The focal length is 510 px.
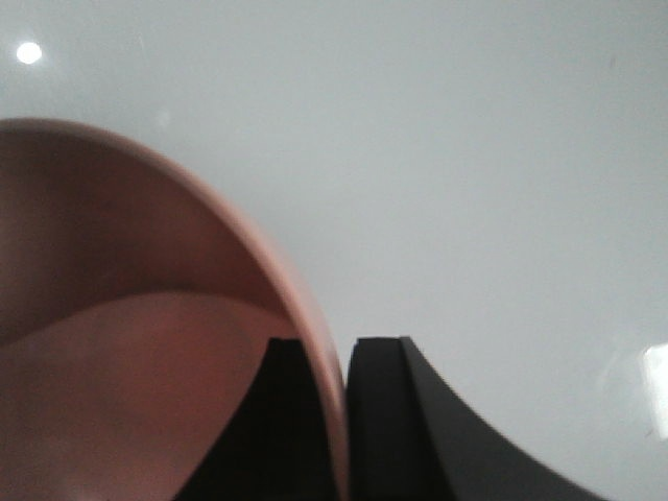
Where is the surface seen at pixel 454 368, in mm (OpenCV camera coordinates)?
(65, 72, 286)

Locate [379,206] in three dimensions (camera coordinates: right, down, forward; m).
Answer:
(0.024, -0.020, 0.295)

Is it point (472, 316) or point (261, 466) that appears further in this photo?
point (472, 316)

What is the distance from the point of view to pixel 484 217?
30.5cm

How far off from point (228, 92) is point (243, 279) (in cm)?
15.4

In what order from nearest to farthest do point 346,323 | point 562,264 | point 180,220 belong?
point 180,220, point 346,323, point 562,264

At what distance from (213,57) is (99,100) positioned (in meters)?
0.07

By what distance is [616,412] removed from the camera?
29.7 centimetres

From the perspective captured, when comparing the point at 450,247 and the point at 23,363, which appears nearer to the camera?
the point at 23,363

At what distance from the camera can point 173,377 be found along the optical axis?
0.16 meters

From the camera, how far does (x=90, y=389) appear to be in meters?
0.16

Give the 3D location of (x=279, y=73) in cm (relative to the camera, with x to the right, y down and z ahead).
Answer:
(-3.5, -9.7, 29.9)

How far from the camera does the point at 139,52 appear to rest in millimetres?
286

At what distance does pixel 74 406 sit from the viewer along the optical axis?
157mm

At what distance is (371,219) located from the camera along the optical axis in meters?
0.29

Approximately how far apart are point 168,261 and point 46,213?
36mm

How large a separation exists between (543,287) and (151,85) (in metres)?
0.25

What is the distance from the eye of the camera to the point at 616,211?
1.047 ft

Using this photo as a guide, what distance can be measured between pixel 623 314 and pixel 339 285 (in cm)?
17.3

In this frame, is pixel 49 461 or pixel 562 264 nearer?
pixel 49 461

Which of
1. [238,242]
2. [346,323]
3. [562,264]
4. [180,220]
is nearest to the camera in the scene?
[180,220]

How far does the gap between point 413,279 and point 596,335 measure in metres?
0.12

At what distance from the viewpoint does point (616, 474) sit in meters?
0.29
